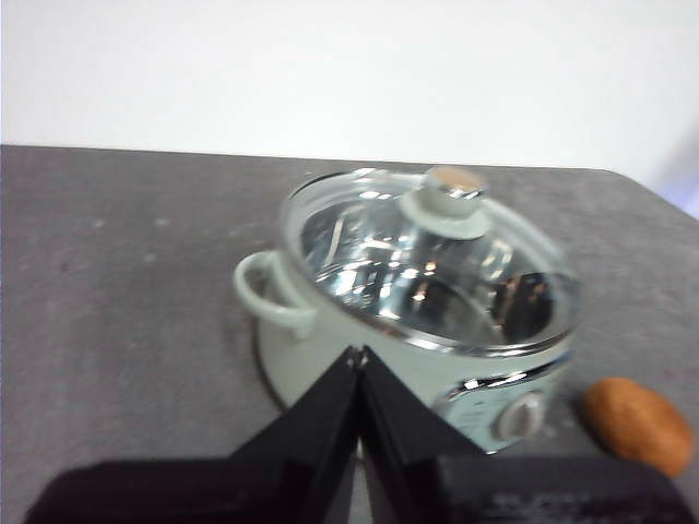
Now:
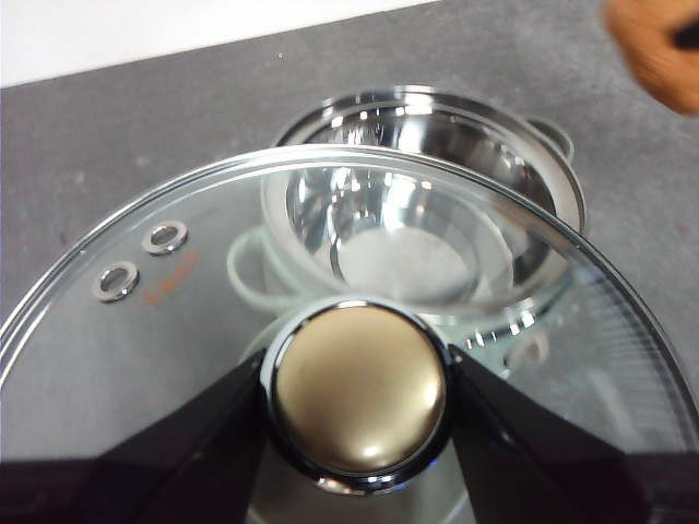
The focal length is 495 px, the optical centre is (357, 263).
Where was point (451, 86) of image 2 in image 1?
hidden
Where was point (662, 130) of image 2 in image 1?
[646, 291]
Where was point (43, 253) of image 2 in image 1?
[40, 274]
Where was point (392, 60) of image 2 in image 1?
hidden
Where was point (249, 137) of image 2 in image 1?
[267, 222]
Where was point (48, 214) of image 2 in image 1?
[57, 245]
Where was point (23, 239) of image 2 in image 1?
[25, 259]
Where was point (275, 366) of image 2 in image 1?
moved
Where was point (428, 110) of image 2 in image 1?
hidden
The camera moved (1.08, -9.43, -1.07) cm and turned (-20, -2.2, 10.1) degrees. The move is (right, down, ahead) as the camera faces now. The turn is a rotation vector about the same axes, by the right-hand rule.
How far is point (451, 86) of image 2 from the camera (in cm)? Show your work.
Match in image 1: hidden, so can't triangulate
Depth ≈ 66.8 cm
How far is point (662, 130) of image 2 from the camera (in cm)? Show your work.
Match in image 1: (646, 291)
Lens distortion: small
Corrected for the turn = (646, 291) rotated by (20, 2.2, -10.1) degrees = (676, 54)
Parallax in y = 54 − 130 = -76 px
Pixels from centre = 54 − 263 = -209 px
Depth = (focal length × move down − pixels from centre × move ahead) / parallax = (495 × (-9.43) − (-209) × (-1.07)) / (-76) = (-4667.85 − 223.63) / (-76) = -4891.48 / (-76) = 64.4 cm
